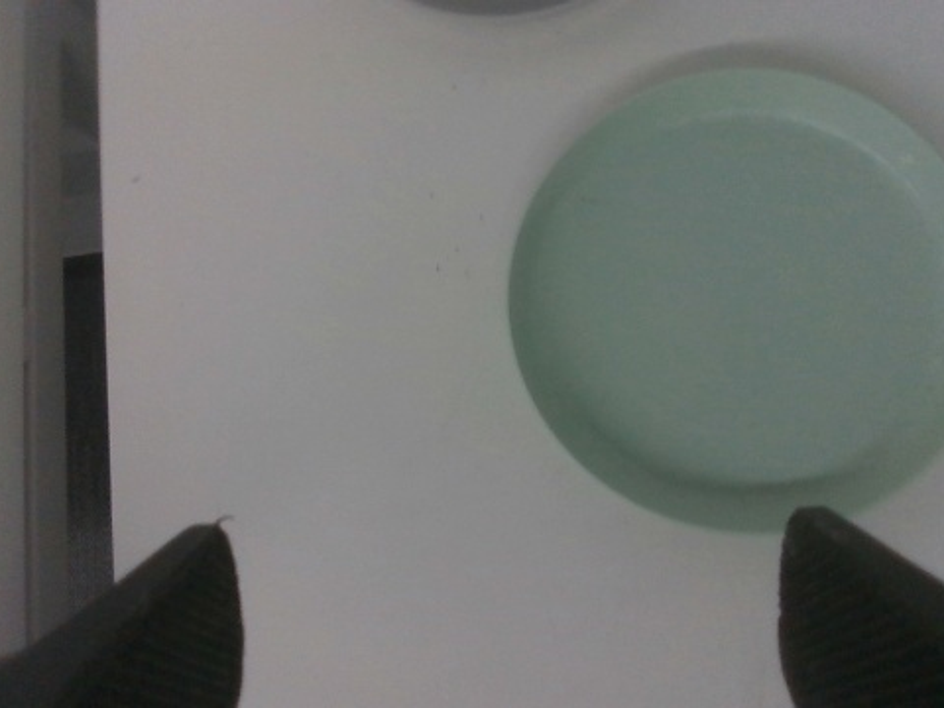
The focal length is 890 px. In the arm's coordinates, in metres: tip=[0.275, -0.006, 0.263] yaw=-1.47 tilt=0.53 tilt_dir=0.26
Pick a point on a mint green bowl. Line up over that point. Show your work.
Mint green bowl: at (754, 295)
Going straight down, the gripper lands at: (555, 525)
Offset right in the image ≈ 0.086 m
Offset up in the image ≈ 0.091 m
Image right, in the arm's axes = (cos(yaw), sin(yaw)) = (cos(-1.47), sin(-1.47)) = (0.101, -0.995)
Image up, in the arm's axes = (-sin(yaw), cos(yaw)) = (0.995, 0.101)
Move = offset right × image right + offset up × image up = 0.086 × (0.101, -0.995) + 0.091 × (0.995, 0.101) = (0.099, -0.076) m
Goal = tip + move = (0.275, -0.006) + (0.099, -0.076) = (0.374, -0.082) m
Length of the move = √(0.099² + (-0.076)²) = 0.125 m
Lined up before the move (within 0.02 m)? 0.125 ≥ 0.02, so no
